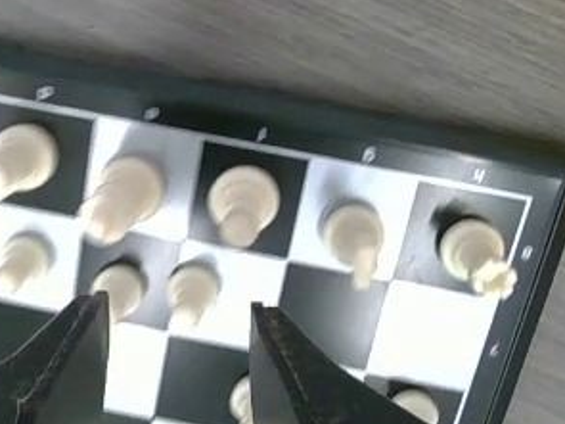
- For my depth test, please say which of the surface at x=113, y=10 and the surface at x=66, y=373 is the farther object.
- The surface at x=113, y=10.
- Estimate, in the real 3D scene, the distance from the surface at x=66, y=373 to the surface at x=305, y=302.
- 13.4 cm.
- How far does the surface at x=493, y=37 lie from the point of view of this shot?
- 22.6 cm.
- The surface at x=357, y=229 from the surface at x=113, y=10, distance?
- 9.6 cm.
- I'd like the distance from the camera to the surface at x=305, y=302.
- 23.0 cm.
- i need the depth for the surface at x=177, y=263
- 22.5 cm.
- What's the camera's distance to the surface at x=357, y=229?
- 21.2 cm.
